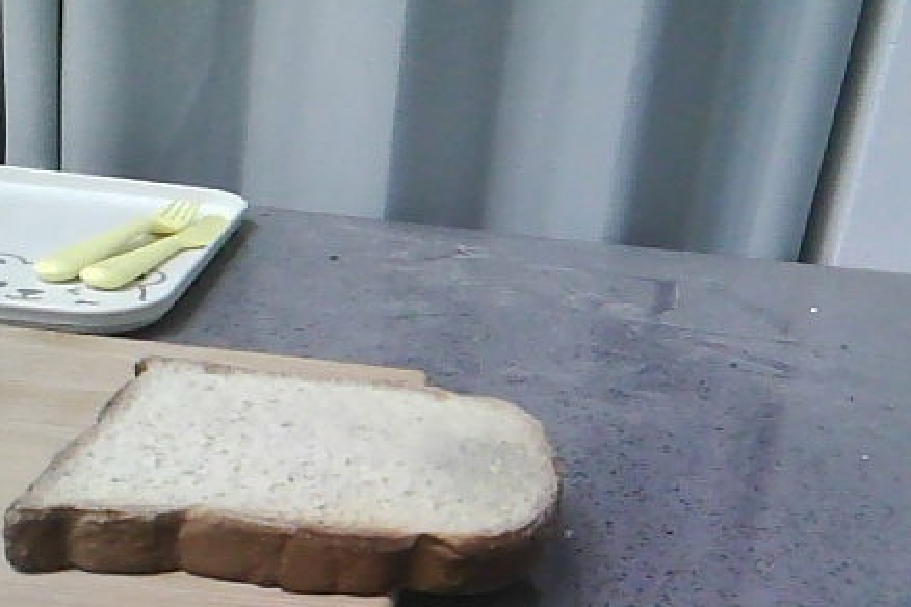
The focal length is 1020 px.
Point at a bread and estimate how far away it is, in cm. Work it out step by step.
Position in the image: (221, 472)
Opposite edges: (53, 462), (559, 500)
Span in the image = sqrt((559 - 53)^2 + (500 - 462)^2) = 507 px
Actual span ≈ 13.7 cm
Depth = focal length * actual span / span in the image = 1020 * 13.7 / 507 = 27.6 cm
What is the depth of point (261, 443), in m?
0.298
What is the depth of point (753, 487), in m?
0.386
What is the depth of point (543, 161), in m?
0.744
